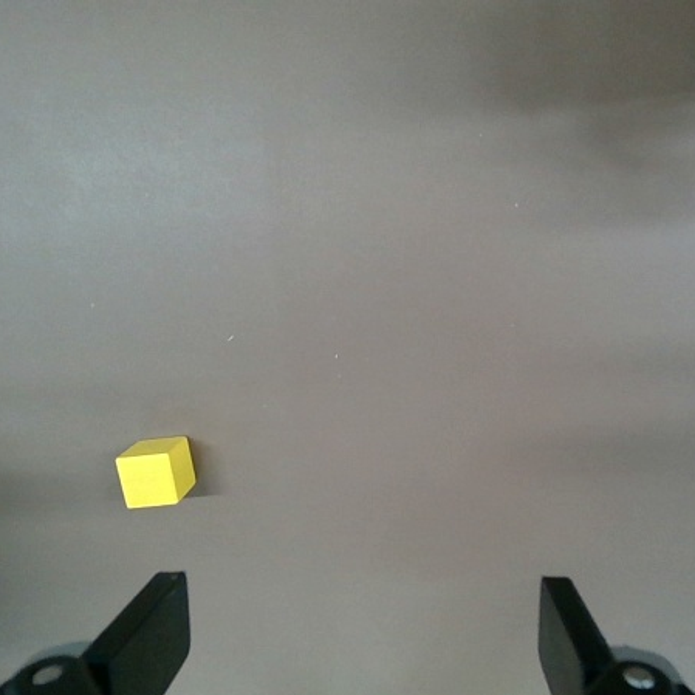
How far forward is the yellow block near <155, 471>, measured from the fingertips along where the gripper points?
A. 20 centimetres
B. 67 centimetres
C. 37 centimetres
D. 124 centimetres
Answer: C
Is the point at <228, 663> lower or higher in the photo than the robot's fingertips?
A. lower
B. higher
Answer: A
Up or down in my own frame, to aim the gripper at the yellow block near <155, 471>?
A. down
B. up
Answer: A
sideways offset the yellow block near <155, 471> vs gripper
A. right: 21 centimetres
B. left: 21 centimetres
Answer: B
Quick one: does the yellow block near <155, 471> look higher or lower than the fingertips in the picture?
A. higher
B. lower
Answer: A
